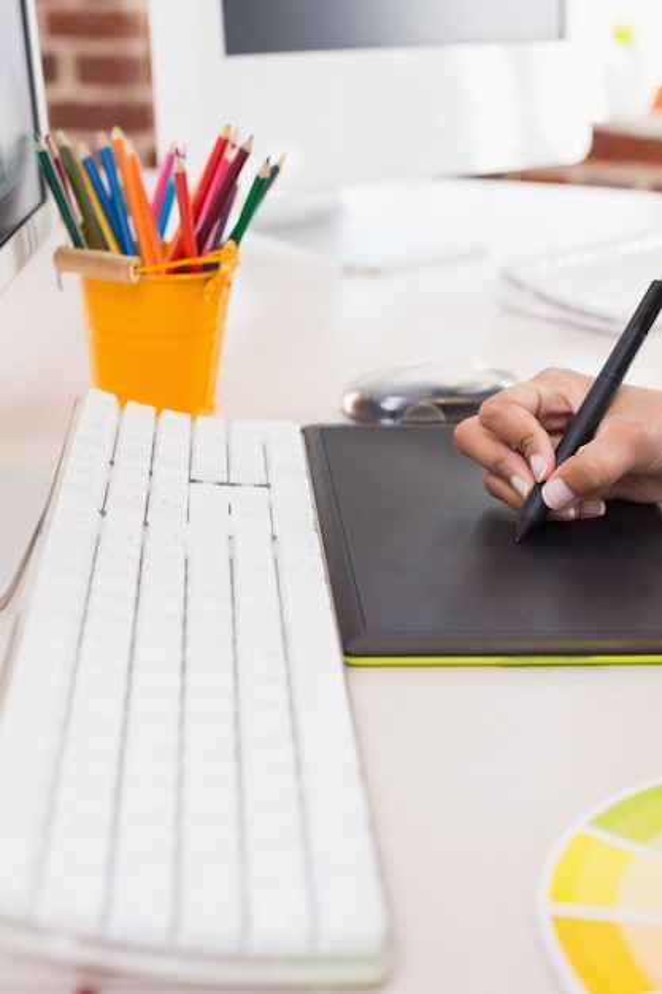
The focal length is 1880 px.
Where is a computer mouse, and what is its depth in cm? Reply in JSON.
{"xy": [423, 392], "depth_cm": 116.6}
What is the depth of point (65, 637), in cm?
83.7
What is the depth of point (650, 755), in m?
0.840
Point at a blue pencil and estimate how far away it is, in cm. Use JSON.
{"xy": [116, 197], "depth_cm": 114.6}
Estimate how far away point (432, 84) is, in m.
1.502
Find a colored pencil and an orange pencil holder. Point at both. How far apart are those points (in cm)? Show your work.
Colored pencil: at (137, 199), depth: about 113.7 cm
Orange pencil holder: at (154, 324), depth: about 113.7 cm
Offset across the image: about 7.6 cm
Depth offset = 113.7 - 113.7 = 0.0 cm
Total distance = sqrt(offset across the image^2 + depth offset^2) = sqrt(7.6^2 + 0.0^2) = 7.6 cm
